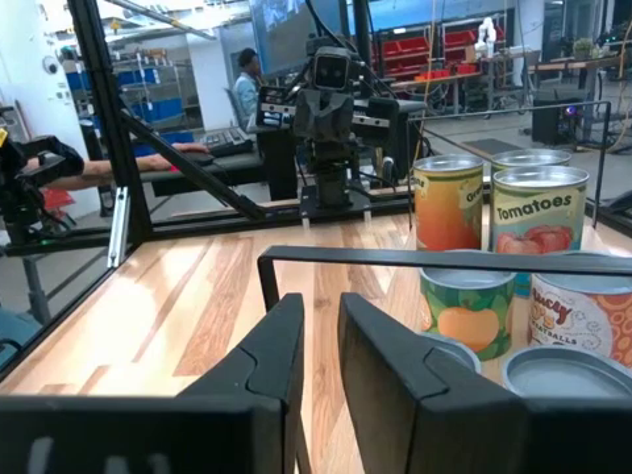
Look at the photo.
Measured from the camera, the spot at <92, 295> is 56 centimetres away.
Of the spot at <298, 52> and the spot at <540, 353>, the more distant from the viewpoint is the spot at <298, 52>.
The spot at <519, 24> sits 398 centimetres from the camera.
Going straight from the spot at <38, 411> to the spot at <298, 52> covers 144 centimetres.
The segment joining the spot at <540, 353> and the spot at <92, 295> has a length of 53 centimetres.
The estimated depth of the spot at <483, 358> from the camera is 30 centimetres.
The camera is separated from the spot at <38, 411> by 3 centimetres.
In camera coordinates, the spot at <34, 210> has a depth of 83 centimetres.
